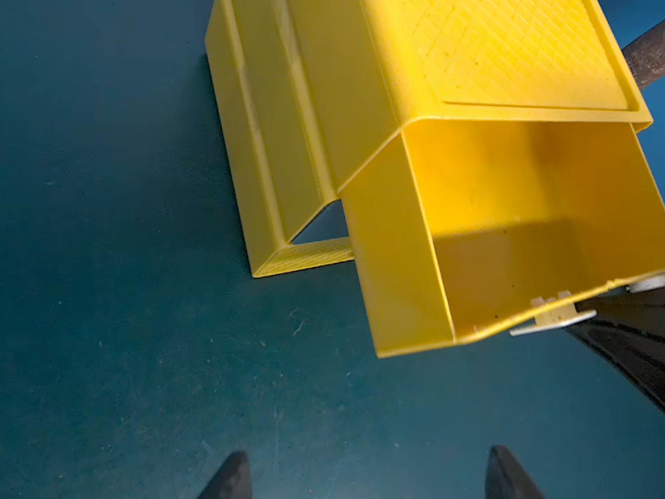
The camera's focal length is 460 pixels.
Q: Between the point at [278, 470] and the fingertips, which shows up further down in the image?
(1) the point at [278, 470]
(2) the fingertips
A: 1
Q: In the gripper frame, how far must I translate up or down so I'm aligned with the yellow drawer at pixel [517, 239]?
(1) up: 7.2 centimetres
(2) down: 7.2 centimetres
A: 2
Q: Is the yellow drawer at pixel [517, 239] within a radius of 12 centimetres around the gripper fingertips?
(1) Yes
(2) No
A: 2
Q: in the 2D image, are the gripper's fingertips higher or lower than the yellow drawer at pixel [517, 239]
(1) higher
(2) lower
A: 2
